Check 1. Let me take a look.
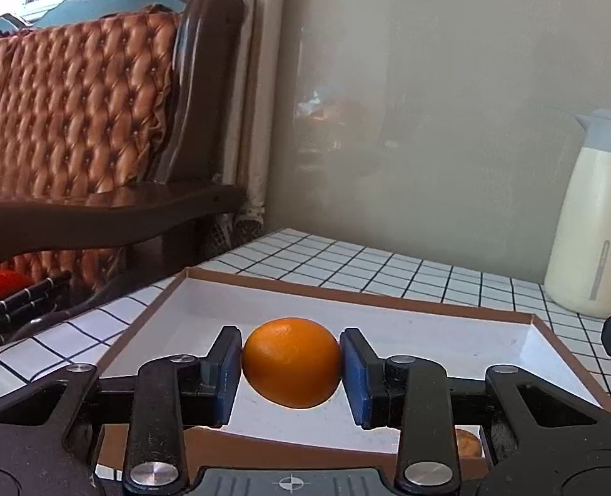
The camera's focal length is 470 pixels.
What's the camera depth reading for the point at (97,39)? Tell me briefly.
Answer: I'd say 705 millimeters.
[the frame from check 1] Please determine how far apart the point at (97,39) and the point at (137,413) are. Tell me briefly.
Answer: Best guess: 814 millimeters.
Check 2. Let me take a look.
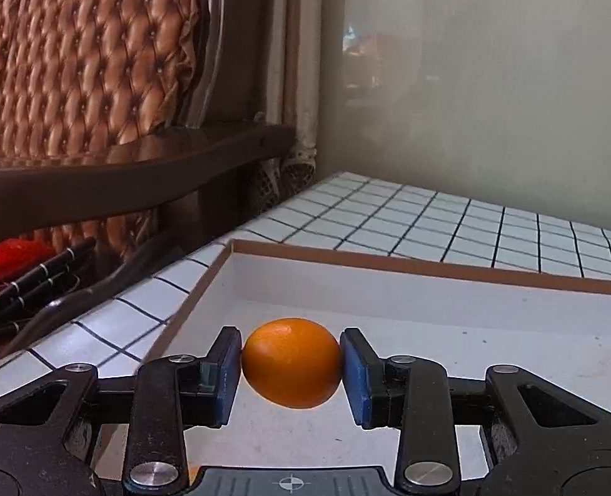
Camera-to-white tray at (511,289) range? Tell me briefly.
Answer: About 295 millimeters.
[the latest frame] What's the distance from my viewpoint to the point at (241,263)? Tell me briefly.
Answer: 312 millimeters, roughly.
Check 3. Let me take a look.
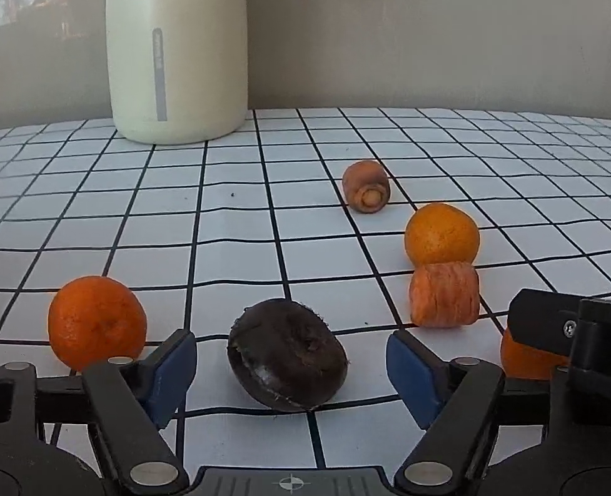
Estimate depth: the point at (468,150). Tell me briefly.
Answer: Depth: 407 millimeters.
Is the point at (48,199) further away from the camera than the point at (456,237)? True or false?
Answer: true
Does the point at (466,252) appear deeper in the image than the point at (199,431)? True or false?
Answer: true
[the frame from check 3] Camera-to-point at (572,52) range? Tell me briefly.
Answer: About 534 millimeters.
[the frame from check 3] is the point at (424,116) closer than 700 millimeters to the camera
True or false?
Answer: true
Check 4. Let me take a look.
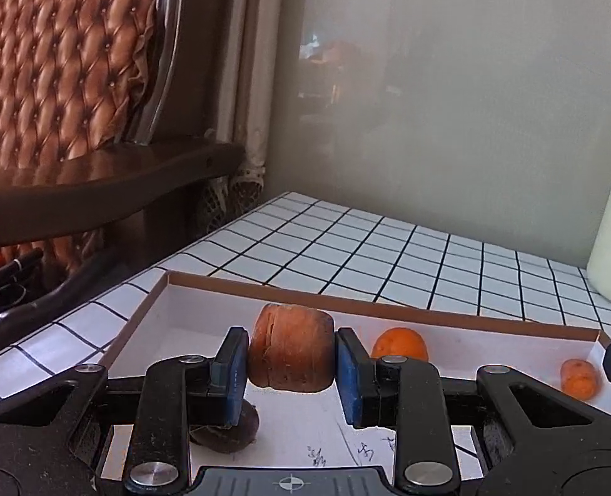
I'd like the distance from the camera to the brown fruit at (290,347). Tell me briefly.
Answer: Around 134 millimeters.
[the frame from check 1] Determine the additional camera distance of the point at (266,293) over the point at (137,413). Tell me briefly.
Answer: It's 333 millimeters farther away.
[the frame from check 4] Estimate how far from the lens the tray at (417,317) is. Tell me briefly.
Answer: About 308 millimeters from the camera.
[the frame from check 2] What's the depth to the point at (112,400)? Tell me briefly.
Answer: Roughly 90 millimeters from the viewpoint.
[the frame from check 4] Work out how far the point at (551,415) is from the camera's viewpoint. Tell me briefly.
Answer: Maybe 80 millimeters.
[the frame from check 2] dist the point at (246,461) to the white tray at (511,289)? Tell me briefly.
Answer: Somewhere around 205 millimeters.
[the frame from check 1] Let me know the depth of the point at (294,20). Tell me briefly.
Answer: I'd estimate 754 millimeters.
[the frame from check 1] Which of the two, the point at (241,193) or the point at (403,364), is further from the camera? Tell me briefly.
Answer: Probably the point at (241,193).
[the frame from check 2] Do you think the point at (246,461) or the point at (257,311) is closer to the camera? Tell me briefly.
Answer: The point at (246,461) is closer to the camera.
